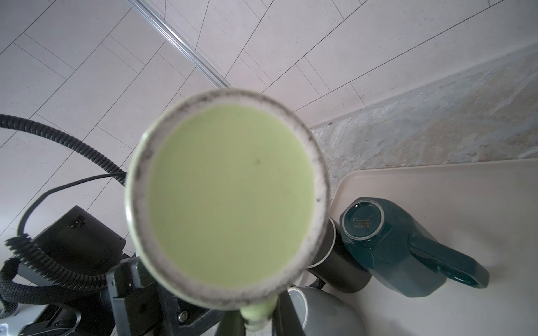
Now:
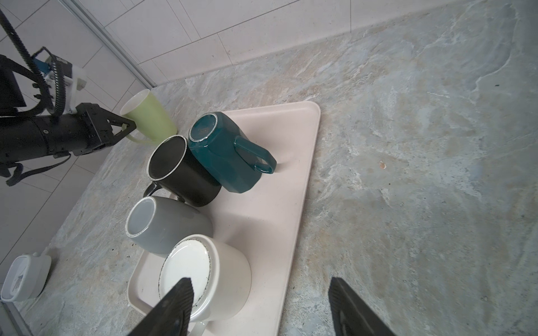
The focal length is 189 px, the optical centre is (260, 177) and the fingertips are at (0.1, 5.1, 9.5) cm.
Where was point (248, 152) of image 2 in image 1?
[433, 257]
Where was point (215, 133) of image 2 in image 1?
[383, 232]
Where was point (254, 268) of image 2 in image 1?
out of view
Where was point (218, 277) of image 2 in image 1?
out of view
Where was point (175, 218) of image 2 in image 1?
[321, 318]
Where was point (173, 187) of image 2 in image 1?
[314, 271]
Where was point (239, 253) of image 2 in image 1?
out of view
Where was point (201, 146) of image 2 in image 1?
[361, 245]
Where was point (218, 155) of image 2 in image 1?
[385, 259]
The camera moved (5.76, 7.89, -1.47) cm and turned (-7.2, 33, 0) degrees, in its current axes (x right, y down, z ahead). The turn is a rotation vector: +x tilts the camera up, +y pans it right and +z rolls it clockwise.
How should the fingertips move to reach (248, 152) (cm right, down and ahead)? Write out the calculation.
Same point in image 1: (433, 257)
Lens distortion: small, but non-square pixels can throw off triangulation
Depth ≈ 27.3 cm
Right of the camera ≈ -1.7 cm
Down from the camera ≈ -3.4 cm
Offset = (right, down, depth) − fingertips = (-1.7, -3.4, 27.3) − (0.1, 5.1, 9.5) = (-1.8, -8.5, 17.8) cm
Would closing now pinch that exact spot? no
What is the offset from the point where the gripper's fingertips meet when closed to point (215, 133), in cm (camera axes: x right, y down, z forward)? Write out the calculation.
Same point in image 1: (383, 232)
Lens distortion: small, but non-square pixels can throw off triangulation
Depth ≈ 24.8 cm
Right of the camera ≈ -5.9 cm
Down from the camera ≈ -5.5 cm
Offset = (right, down, depth) − fingertips = (-5.9, -5.5, 24.8) − (0.1, 5.1, 9.5) = (-6.0, -10.6, 15.3) cm
Would closing now pinch that exact spot? no
